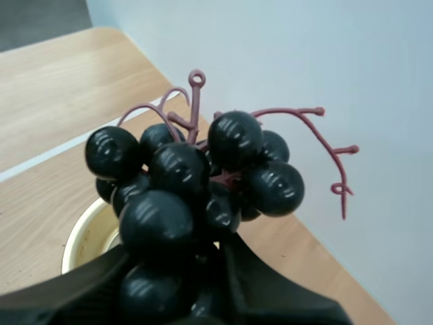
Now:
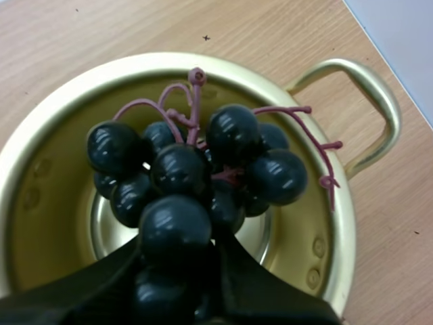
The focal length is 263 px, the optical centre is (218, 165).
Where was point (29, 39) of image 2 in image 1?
[62, 176]
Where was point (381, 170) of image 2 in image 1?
[259, 224]
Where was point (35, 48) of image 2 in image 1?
[65, 180]
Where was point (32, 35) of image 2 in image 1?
[64, 173]
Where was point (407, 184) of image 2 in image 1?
[273, 230]
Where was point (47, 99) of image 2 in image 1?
[94, 203]
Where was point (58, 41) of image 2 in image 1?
[78, 175]
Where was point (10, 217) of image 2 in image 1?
[75, 257]
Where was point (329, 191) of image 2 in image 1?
moved
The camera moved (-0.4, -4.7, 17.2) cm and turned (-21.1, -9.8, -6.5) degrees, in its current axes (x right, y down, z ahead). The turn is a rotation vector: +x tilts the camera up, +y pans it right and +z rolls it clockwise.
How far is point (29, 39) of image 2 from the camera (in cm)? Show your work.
Match in image 1: (62, 176)
Lens distortion: small
Corrected for the turn = (62, 176) rotated by (21.1, 9.8, 6.5) degrees = (116, 64)
Parallax in x = 116 − 29 = 87 px
Pixels from centre = 116 − 218 = -102 px
Depth = (focal length × move right − pixels from centre × move ahead) / parallax = (263 × (-0.4) − (-102) × 17.2) / 87 = (-105.2 − (-1754.4)) / 87 = 1649.2 / 87 = 19.0 cm
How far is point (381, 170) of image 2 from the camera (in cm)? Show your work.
Match in image 1: (259, 224)
Lens distortion: small
Corrected for the turn = (259, 224) rotated by (21.1, 9.8, 6.5) degrees = (304, 133)
Parallax in x = 304 − 381 = -77 px
Pixels from centre = 304 − 218 = 86 px
Depth = (focal length × move right − pixels from centre × move ahead) / parallax = (263 × (-0.4) − 86 × 17.2) / (-77) = (-105.2 − 1479.2) / (-77) = -1584.4 / (-77) = 20.6 cm
